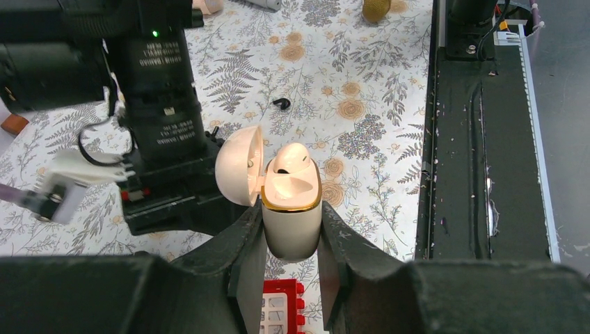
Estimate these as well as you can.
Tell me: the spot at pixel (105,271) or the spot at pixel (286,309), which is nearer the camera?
spot at pixel (105,271)
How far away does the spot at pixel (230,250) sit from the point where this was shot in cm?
8.3
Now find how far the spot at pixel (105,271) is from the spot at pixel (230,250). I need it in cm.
5.2
